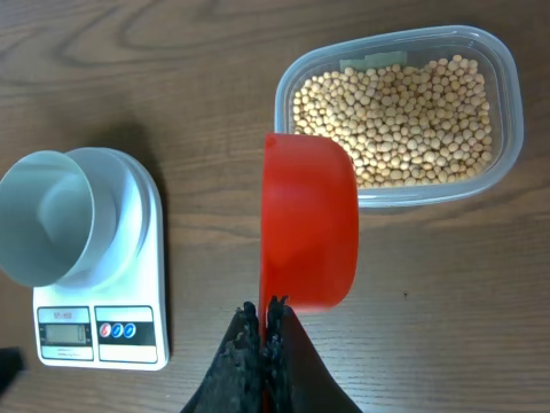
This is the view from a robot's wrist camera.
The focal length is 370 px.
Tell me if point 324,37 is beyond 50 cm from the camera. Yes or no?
no

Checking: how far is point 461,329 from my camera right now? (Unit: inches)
That's 11.8 in.

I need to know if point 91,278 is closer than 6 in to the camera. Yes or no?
no

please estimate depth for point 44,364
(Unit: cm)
39.3 cm or so.

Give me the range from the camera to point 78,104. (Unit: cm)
That's 41.9 cm.

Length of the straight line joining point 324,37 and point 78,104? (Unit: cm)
Close to 28.7 cm.

